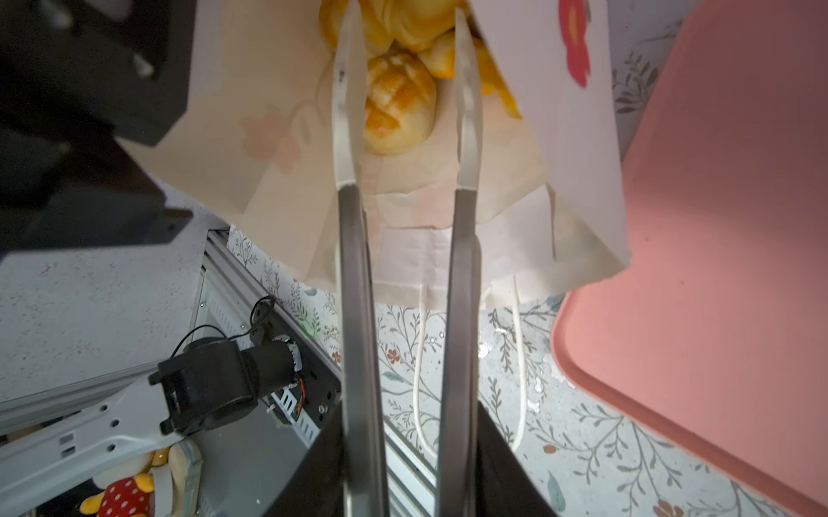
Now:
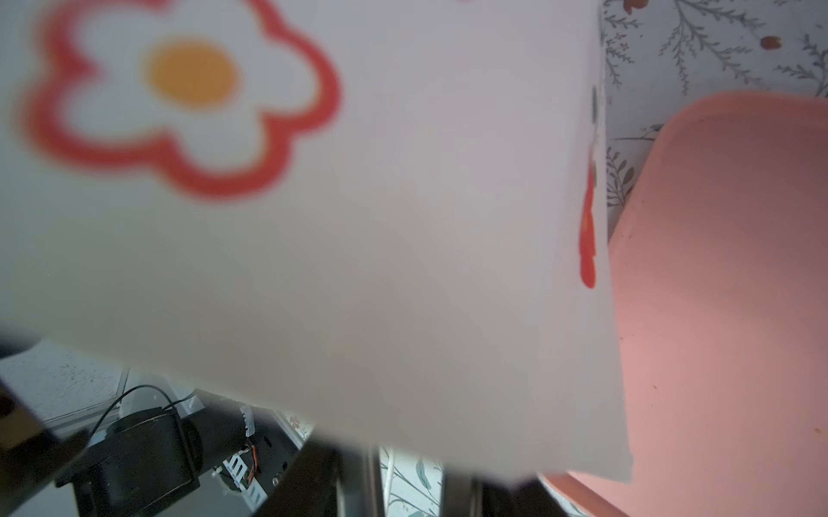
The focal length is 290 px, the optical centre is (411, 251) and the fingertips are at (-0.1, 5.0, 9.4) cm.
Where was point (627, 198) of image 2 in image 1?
[649, 99]
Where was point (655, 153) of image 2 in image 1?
[676, 47]
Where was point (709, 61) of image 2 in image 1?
out of view
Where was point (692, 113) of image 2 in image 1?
[710, 4]
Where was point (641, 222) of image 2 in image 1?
[662, 120]
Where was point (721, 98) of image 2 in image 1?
out of view
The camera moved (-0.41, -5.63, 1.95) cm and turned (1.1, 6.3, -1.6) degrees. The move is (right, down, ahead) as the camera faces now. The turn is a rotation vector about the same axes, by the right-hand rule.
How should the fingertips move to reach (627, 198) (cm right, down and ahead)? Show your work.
Same point in image 1: (649, 99)
Lens distortion: small, but non-square pixels can throw off triangulation
Depth ≈ 20.3 cm
Right of the camera ≈ 15.2 cm
Down from the camera ≈ -3.5 cm
From the fingertips = (right, down, depth) - fingertips = (15.2, -3.5, 20.3) - (-0.1, 5.0, 9.4) = (15.3, -8.5, 10.9) cm
If I closed now, would that point be between the fingertips? no
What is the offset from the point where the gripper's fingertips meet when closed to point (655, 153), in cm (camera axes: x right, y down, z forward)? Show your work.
Same point in image 1: (676, 47)
Lens distortion: small, but non-square pixels can throw off triangulation
Depth ≈ 18.9 cm
Right of the camera ≈ 16.0 cm
Down from the camera ≈ -6.0 cm
From the fingertips = (right, down, depth) - fingertips = (16.0, -6.0, 18.9) - (-0.1, 5.0, 9.4) = (16.1, -11.0, 9.5) cm
If I closed now, would that point be between the fingertips? no
